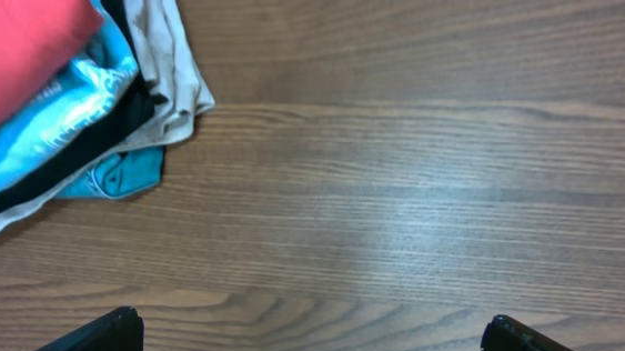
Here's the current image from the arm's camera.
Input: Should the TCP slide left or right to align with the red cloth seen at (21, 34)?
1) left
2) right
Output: 1
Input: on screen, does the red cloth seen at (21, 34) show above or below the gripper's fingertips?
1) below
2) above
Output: 2
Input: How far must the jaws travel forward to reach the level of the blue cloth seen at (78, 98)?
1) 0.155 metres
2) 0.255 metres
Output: 1
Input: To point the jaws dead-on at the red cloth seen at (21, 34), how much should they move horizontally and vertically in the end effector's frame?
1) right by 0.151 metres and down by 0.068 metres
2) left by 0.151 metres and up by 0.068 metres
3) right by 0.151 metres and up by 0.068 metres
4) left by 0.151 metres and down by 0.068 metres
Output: 2
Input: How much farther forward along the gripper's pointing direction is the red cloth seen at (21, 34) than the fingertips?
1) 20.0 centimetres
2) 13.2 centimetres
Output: 2
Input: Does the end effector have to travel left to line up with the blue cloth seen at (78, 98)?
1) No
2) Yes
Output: 2
